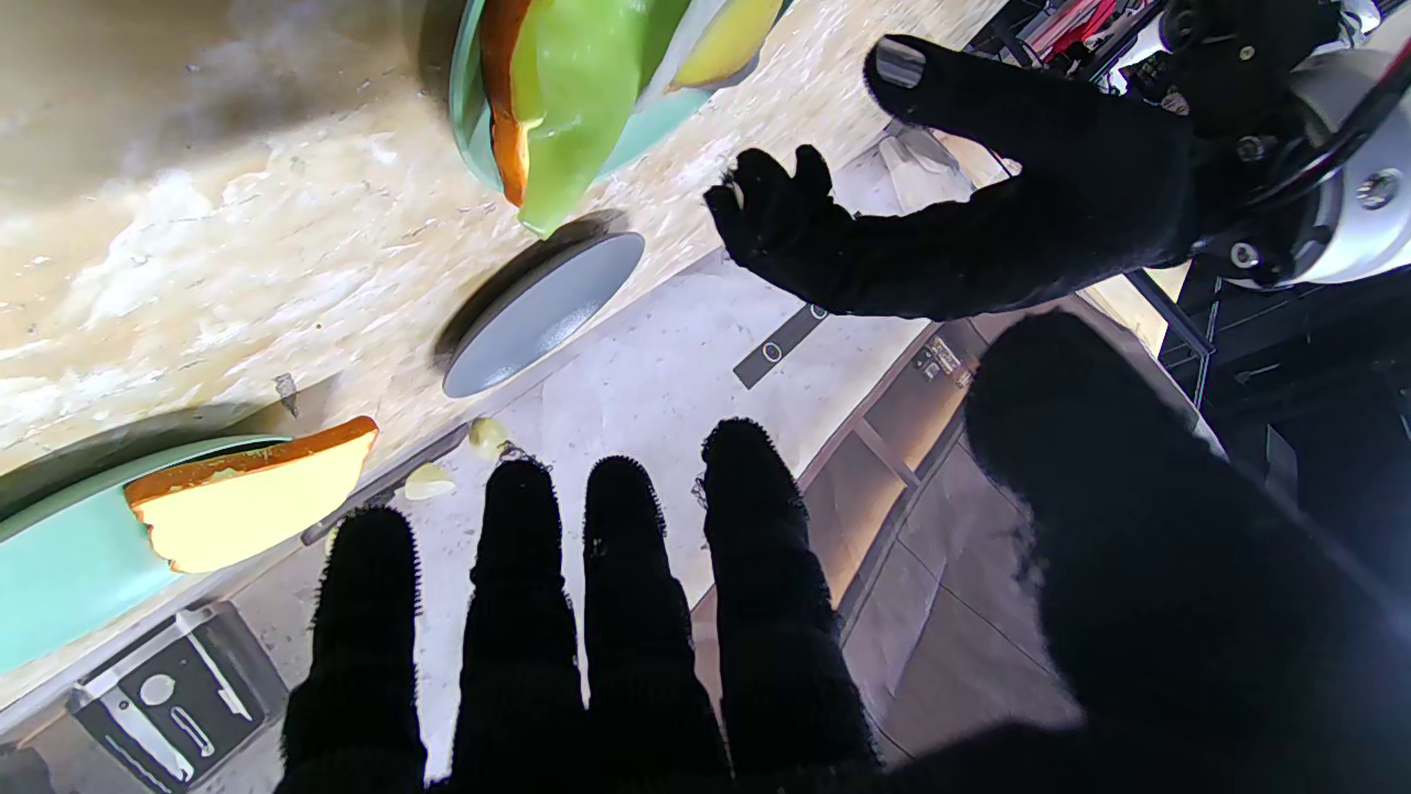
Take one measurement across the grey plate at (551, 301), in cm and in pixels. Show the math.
Real size ≈ 17.0 cm
Edges: (443, 386), (639, 234)
Size in the image = √((639 − 443)² + (386 − 234)²) = 248 px
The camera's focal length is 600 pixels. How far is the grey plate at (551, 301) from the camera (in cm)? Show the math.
Depth = focal length × real size ÷ size in the image = 600 × 17.0 ÷ 248 = 41.1 cm
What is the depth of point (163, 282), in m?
0.182
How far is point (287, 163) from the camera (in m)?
0.176
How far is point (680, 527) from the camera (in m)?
0.700
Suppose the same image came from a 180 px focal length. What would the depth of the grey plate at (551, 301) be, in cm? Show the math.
Depth = focal length × real size ÷ size in the image = 180 × 17.0 ÷ 248 = 12.3 cm
